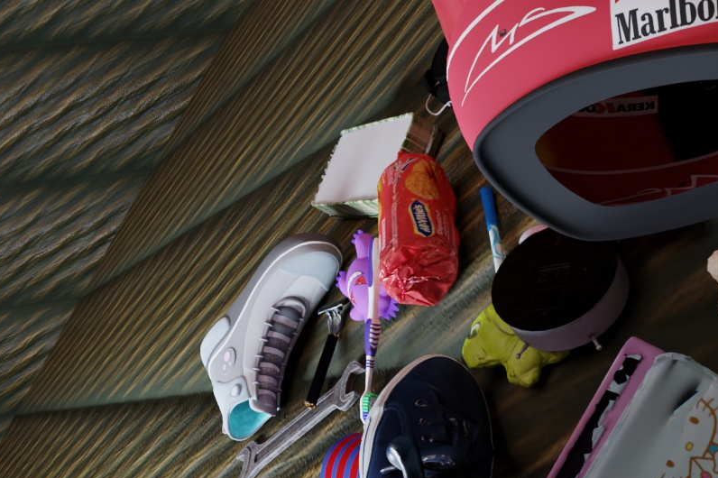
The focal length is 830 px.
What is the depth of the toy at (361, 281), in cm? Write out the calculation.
Edges: (356, 231), (388, 320)
Real span ≈ 9.9 cm
Apparent span = √((388 - 356)² + (320 - 231)²) = 95 px
Distance from the camera = focal length × real span / apparent span = 830 × 9.9 / 95 = 86.5 cm
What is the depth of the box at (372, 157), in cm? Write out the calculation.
Edges: (415, 114), (323, 212)
Real span ≈ 16.4 cm
Apparent span = √((415 - 323)² + (212 - 114)²) = 134 px
Distance from the camera = focal length × real span / apparent span = 830 × 16.4 / 134 = 101.6 cm
